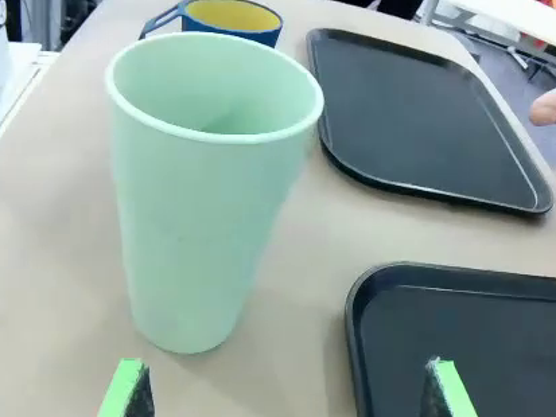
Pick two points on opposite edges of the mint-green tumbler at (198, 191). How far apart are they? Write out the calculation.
Real span ≈ 7.3 cm
Edge pixels: (118, 198), (291, 184)
Span in pixels = sqrt((291 - 118)^2 + (198 - 184)^2) = 174 px
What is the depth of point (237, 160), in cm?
16.7
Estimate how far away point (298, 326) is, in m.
0.311
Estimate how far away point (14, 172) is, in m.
0.346
